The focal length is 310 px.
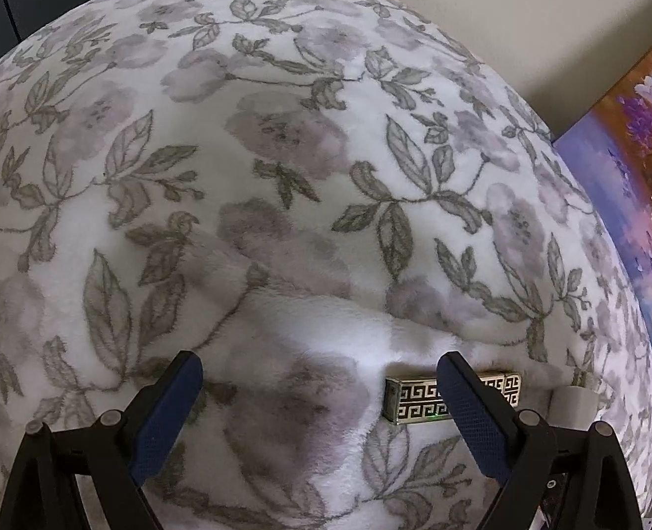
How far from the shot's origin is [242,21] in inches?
7.55

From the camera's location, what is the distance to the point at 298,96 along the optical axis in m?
0.173

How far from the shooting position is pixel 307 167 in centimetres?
15.7

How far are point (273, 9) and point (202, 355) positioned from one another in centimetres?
29.2

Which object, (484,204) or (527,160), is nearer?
(484,204)

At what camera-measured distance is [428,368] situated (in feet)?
0.428

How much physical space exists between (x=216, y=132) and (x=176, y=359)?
0.121 m

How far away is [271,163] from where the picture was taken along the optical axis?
0.152 metres

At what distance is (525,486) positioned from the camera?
41 millimetres

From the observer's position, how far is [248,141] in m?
0.154

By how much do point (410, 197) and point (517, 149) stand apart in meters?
0.147

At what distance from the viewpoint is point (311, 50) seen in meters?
0.193

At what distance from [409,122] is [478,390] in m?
0.175

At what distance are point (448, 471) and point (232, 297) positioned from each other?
0.467 feet

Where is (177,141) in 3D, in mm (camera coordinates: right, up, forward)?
(-82, 69, 144)

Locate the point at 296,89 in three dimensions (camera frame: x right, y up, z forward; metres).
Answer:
(-0.018, 0.115, 0.175)

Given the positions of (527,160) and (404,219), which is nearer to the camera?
(404,219)

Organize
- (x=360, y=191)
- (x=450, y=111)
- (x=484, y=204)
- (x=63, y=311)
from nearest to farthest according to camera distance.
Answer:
(x=63, y=311) < (x=360, y=191) < (x=484, y=204) < (x=450, y=111)

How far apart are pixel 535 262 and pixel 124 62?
338 millimetres

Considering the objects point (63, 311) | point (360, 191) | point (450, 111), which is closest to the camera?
point (63, 311)

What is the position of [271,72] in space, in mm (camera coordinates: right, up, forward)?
(-36, 132, 176)

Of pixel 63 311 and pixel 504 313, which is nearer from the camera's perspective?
pixel 63 311

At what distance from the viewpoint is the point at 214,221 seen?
136 mm
